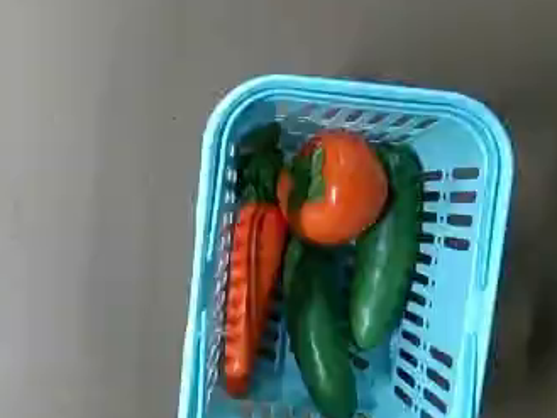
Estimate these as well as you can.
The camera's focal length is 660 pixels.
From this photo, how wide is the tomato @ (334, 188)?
0.085 m

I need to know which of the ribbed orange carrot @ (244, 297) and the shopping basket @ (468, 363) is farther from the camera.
The ribbed orange carrot

